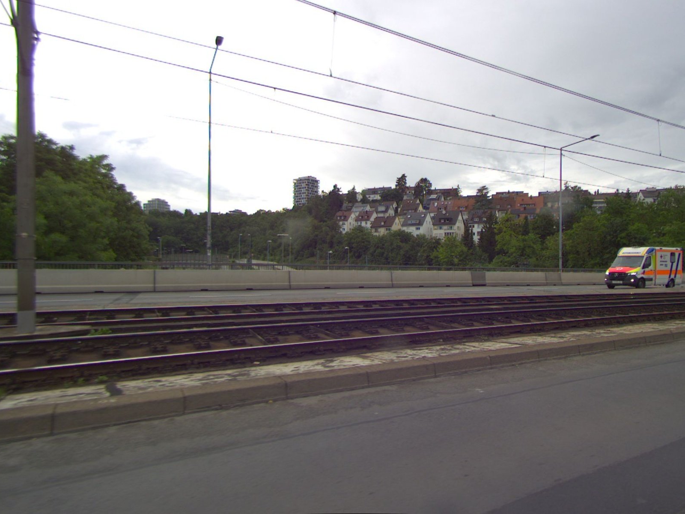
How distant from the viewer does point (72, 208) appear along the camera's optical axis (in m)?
22.6

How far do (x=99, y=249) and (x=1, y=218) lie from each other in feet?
20.8

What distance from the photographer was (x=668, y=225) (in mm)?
59998

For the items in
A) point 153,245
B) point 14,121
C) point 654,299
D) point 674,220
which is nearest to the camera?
point 14,121

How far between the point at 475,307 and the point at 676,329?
4767 mm

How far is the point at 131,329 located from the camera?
7872mm

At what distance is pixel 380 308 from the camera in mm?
12107

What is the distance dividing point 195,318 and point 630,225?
7404 cm

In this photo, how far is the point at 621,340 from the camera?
290 inches

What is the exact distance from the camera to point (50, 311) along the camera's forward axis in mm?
9757

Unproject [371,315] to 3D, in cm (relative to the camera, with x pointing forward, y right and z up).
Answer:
(1037, 72, -138)

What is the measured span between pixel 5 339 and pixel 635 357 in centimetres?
967

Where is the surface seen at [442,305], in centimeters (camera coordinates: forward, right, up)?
(1319, 317, -146)

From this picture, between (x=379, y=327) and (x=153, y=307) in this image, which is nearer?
(x=379, y=327)

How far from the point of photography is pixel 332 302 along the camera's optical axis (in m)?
13.0

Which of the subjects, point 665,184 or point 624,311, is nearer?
point 624,311

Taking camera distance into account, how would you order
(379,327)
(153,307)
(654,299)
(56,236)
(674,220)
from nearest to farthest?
(379,327)
(153,307)
(654,299)
(56,236)
(674,220)

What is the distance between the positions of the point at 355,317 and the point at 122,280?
12.8 metres

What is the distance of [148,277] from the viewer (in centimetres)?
1826

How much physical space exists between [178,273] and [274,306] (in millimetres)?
8391

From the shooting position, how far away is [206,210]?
21.8 meters

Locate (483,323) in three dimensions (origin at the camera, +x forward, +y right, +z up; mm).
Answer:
(9931, 3378, -1518)

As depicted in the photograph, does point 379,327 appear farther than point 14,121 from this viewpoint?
Yes
